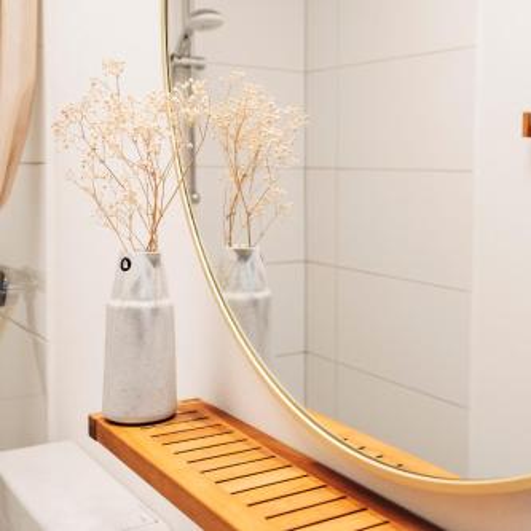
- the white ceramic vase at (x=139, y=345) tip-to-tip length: 0.25 m
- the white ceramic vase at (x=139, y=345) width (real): 0.10 m
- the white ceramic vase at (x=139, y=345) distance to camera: 1.93 m
